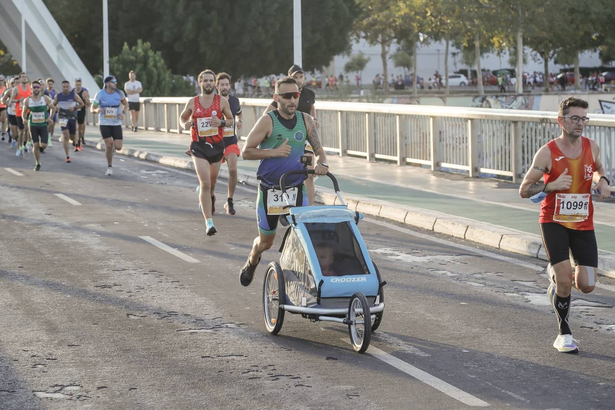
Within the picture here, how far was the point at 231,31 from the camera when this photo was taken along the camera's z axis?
5434 cm

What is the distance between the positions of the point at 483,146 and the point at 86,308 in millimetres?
10509

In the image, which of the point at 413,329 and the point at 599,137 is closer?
the point at 413,329

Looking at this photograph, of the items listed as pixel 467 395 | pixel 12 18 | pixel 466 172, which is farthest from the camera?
pixel 12 18

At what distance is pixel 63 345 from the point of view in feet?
23.5

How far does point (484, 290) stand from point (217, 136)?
4.75m

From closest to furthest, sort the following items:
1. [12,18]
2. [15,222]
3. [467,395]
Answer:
1. [467,395]
2. [15,222]
3. [12,18]

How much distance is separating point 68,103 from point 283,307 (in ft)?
61.1

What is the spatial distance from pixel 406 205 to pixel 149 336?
23.8 feet

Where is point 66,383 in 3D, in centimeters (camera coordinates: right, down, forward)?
(-149, 111, 621)

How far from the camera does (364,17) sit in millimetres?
76125

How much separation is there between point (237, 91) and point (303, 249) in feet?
211

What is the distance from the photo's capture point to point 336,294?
6.94m

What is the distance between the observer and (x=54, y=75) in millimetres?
51594

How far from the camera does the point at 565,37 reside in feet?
211

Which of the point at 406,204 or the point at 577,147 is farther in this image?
the point at 406,204

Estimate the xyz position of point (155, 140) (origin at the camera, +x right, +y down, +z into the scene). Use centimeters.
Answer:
(-443, -189, 2923)

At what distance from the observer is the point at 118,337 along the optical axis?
291 inches

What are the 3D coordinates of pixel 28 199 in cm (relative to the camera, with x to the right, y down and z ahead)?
(-453, -9, 1631)

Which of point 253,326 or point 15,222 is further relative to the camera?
point 15,222

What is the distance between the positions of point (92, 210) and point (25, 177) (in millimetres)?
5401

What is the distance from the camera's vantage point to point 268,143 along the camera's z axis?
805 cm

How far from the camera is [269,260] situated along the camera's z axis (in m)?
10.8
